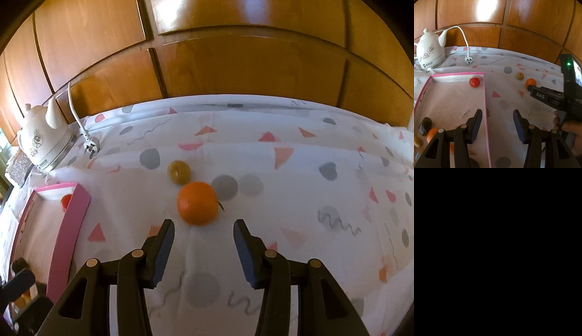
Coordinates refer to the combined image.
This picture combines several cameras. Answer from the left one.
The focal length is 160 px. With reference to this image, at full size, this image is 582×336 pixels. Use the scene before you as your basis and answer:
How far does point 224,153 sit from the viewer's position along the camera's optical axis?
17.9 cm

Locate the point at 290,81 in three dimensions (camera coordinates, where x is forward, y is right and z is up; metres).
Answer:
(0.224, 0.165, 0.188)

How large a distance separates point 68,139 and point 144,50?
29.6 centimetres

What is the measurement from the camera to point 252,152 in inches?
6.78

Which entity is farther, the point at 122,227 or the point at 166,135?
the point at 166,135

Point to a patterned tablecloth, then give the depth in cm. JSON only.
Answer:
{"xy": [297, 186], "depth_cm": 15.5}

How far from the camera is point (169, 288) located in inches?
4.31

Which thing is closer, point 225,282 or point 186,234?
point 225,282

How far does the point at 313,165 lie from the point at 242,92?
191 mm

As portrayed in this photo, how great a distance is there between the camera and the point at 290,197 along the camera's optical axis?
15.0cm

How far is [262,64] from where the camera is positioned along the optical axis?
0.215 meters

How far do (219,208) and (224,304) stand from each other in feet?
0.301

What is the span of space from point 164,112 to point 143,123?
0.047 metres

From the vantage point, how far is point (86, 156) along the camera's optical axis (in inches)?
9.90

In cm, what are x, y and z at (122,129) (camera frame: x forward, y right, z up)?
(28.5, -16.5, 10.3)

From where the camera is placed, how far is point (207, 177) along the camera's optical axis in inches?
7.03

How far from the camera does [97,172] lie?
0.667 feet

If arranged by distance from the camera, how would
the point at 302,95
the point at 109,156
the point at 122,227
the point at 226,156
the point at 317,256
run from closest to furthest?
1. the point at 317,256
2. the point at 122,227
3. the point at 226,156
4. the point at 109,156
5. the point at 302,95
